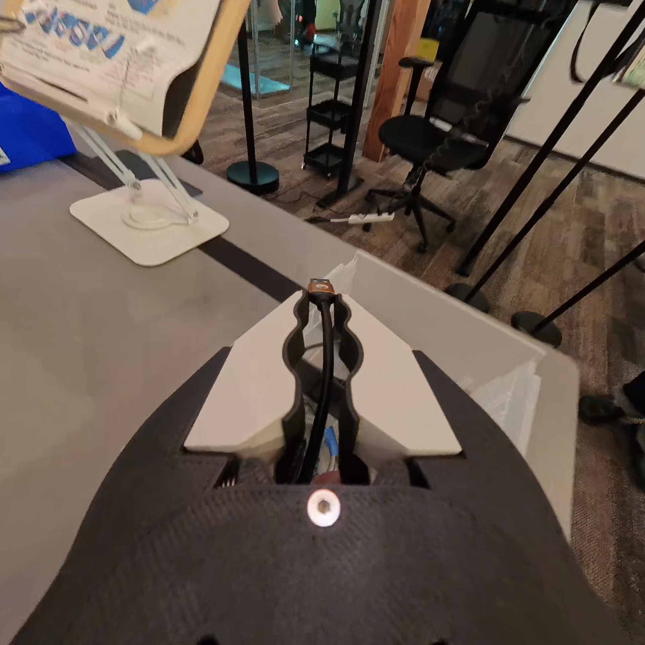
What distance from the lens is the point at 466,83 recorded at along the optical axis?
144.4 centimetres

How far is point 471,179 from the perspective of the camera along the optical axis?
8.291 feet

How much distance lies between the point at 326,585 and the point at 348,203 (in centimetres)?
215.5

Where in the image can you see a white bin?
[454, 314]

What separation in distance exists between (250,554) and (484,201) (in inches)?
111.61

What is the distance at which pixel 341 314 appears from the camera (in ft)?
0.41

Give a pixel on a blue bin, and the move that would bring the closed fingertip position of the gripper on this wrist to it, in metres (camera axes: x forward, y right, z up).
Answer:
[28, 132], offset (0.339, -0.534, 0.329)

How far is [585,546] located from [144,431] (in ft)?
4.55

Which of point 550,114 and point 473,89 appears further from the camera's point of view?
point 550,114

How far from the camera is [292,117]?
9.622 ft

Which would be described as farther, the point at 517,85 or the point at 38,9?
the point at 517,85

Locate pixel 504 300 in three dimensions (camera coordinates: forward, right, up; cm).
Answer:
(155.5, 104.7, 12.8)

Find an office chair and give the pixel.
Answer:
(429, 143)

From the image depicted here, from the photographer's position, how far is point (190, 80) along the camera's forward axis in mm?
274

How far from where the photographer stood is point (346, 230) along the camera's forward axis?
1.79 m

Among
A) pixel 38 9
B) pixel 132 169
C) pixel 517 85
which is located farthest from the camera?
pixel 517 85

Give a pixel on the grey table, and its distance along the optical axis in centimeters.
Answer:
[104,331], 32.7 centimeters

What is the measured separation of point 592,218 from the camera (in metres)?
2.32

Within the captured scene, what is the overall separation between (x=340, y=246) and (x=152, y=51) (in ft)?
1.07

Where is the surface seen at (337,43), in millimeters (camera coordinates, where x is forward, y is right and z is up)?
(4616, 255, 4754)

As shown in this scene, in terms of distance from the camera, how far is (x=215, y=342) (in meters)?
0.34
